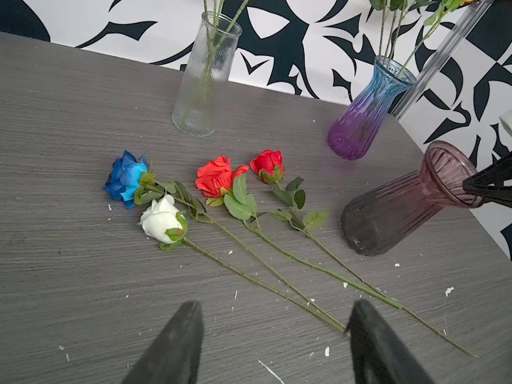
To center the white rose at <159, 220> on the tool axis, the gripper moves 0.144 meters left and 0.157 meters down.
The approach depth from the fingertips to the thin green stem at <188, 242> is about 0.257 meters.
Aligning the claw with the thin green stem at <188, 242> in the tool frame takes 0.116 meters left and 0.205 meters down.
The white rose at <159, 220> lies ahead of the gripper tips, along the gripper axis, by 0.243 meters.
